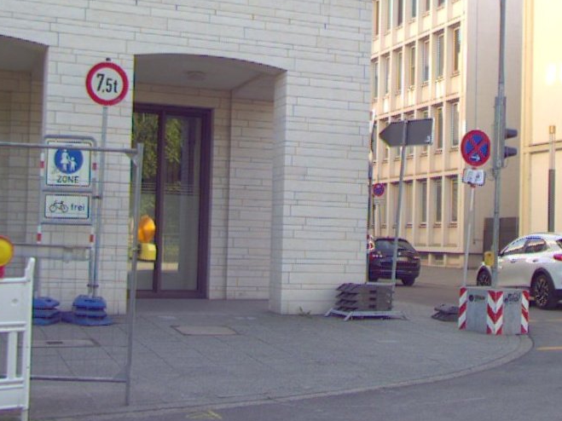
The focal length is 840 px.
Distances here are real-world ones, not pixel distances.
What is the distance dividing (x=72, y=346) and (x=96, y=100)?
3.72m

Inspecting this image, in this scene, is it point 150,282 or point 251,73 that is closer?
point 251,73

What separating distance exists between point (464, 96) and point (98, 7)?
26.4m

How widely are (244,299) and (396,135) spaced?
363 centimetres

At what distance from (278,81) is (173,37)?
1781 millimetres

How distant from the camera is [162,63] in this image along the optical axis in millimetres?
13944

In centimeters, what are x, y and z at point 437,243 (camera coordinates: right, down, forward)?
(690, 139, 3726)

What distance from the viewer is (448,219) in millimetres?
37029

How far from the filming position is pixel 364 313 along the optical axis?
41.7 ft

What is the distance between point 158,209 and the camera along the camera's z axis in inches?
612

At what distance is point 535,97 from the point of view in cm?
2815

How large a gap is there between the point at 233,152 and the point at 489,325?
5973mm

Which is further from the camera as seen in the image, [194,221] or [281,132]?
[194,221]

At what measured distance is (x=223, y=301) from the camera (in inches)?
534

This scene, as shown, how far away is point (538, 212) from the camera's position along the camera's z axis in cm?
2782

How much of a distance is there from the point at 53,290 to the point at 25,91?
4.30m

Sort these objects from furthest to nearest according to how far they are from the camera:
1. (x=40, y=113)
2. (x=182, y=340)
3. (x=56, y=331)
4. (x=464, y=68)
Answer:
(x=464, y=68) > (x=40, y=113) > (x=56, y=331) > (x=182, y=340)

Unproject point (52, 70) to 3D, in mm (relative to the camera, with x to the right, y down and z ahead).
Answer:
(-3184, -1876, 11640)

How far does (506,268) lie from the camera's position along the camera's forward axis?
58.4 feet

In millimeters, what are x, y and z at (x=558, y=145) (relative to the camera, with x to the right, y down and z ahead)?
(8863, -2019, 27050)

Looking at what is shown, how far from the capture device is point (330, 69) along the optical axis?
43.6 ft

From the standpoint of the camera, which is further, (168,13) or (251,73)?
(251,73)

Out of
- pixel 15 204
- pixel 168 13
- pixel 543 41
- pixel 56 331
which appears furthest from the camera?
pixel 543 41
